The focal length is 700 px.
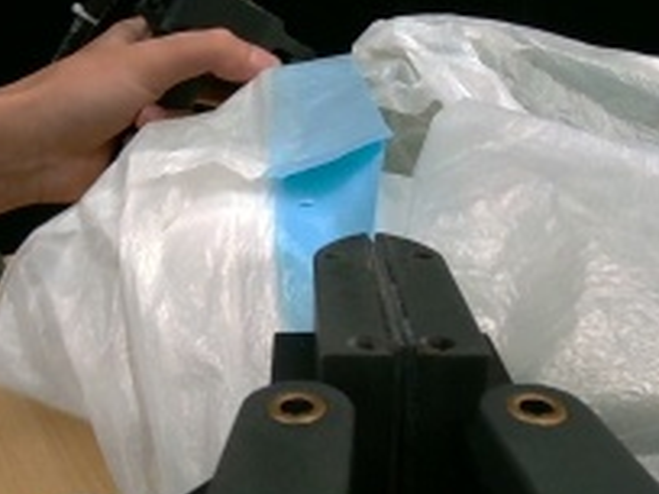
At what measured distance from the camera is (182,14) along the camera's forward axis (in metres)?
0.332

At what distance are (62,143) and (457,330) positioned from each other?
0.898ft

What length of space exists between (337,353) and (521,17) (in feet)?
5.303

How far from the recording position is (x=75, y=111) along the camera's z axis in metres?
0.312

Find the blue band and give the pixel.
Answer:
(324, 208)

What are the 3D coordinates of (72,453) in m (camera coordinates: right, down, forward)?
(-0.127, 0.102, 0.342)

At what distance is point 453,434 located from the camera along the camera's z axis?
82 millimetres

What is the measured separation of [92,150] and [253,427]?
0.937ft

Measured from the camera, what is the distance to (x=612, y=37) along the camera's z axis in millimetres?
1569

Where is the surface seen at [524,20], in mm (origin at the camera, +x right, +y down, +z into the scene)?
(429, -498, 1558)

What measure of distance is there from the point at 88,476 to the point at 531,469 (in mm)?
312

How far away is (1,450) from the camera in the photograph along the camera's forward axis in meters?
0.342

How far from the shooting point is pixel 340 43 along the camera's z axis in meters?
1.427

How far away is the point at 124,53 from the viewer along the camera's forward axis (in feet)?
1.056

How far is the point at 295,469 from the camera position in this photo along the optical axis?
62 millimetres
